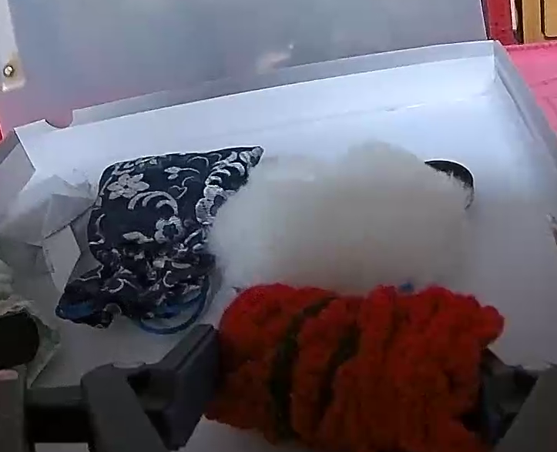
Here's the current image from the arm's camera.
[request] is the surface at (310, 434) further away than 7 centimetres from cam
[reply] Yes.
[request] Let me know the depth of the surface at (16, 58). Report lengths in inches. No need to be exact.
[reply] Estimated at 13 inches.
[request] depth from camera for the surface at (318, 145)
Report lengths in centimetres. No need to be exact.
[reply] I'd estimate 28 centimetres.
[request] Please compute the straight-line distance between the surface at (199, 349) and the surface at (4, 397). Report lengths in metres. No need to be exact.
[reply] Looks like 0.05 metres.
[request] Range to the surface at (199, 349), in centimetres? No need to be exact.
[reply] 13 centimetres from the camera.
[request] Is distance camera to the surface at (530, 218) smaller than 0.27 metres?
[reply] Yes.
